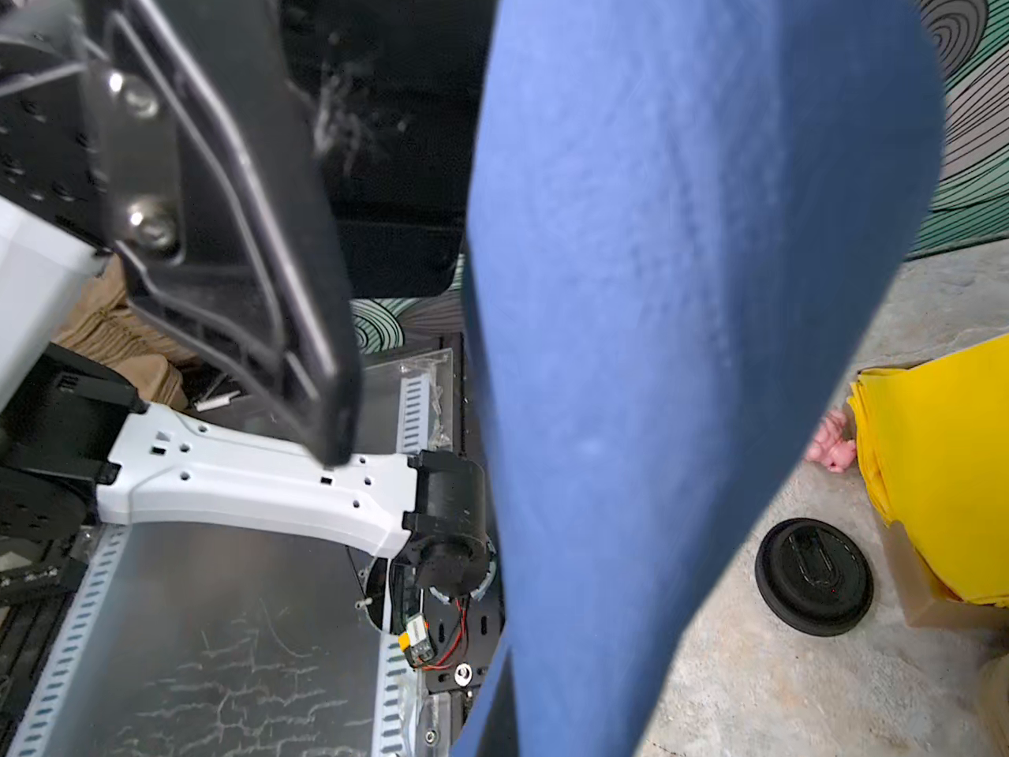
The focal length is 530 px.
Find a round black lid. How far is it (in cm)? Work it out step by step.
Pixel: (813, 578)
Edge pixels: (781, 619), (845, 534)
Size in pixels = √((845 − 781)² + (619 − 534)²) = 106 px
True size ≈ 8.6 cm
Distance = focal length × true size / size in pixels = 530 × 8.6 / 106 = 43.0 cm
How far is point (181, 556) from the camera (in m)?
0.605
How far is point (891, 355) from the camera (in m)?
0.583
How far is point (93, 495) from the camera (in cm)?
31.6
